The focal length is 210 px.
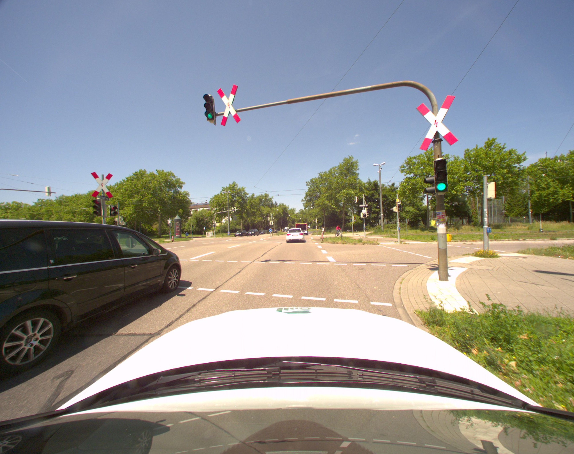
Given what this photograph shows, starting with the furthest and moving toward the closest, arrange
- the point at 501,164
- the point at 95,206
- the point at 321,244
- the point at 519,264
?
1. the point at 95,206
2. the point at 501,164
3. the point at 321,244
4. the point at 519,264

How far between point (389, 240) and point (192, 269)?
17.6 m

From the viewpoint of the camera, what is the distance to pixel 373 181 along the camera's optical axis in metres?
46.6

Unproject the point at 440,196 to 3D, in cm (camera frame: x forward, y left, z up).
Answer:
(3740, -2604, 496)

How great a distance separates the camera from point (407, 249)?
11874mm

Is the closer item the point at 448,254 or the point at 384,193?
the point at 448,254

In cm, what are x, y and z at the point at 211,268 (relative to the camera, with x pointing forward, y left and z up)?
(833, 308, -164)

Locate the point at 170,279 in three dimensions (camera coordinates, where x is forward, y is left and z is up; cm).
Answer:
(518, 292, -127)

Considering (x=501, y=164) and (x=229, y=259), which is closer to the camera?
(x=229, y=259)

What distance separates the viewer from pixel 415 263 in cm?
797

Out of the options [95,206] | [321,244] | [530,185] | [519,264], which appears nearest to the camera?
[519,264]

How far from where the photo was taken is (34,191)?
61.8ft

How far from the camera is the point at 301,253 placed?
11646 mm

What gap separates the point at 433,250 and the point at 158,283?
1224 cm

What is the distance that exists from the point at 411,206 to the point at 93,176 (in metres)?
48.4

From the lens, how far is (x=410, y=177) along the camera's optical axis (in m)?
37.8

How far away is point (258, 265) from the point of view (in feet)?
28.2

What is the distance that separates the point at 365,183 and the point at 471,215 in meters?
22.1

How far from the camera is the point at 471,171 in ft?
114

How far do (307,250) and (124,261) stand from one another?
1034cm

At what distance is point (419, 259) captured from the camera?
8668 mm

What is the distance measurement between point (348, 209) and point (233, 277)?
179 feet

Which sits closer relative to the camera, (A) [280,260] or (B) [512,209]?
(A) [280,260]
